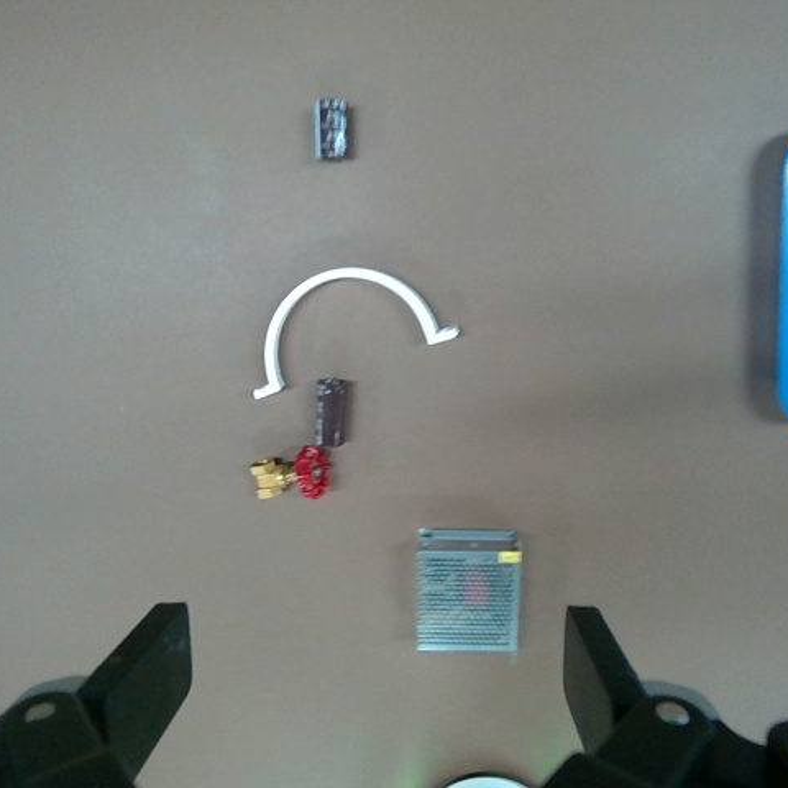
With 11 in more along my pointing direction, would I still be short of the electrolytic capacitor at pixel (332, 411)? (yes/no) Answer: yes
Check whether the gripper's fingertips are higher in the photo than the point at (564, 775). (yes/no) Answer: yes
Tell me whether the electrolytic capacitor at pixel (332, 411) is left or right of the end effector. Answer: left
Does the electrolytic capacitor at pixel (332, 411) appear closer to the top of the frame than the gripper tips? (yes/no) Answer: yes
